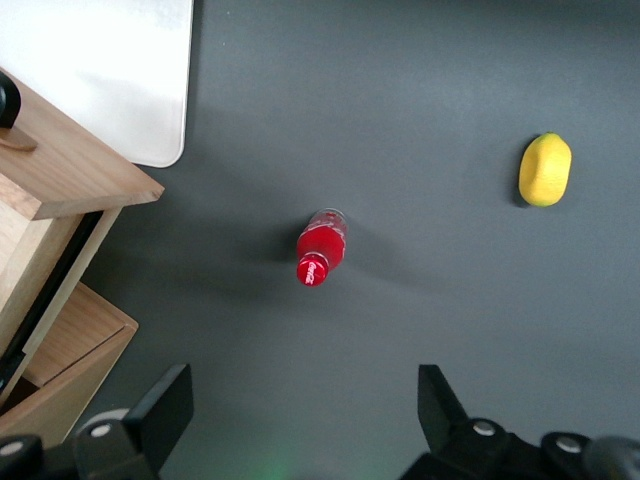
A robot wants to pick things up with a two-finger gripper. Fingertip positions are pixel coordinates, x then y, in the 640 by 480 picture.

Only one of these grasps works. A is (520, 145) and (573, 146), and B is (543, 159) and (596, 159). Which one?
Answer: A

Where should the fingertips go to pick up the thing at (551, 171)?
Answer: [[509, 163], [573, 178]]

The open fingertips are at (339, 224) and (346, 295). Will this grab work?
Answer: No

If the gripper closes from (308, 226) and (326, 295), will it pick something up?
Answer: Yes

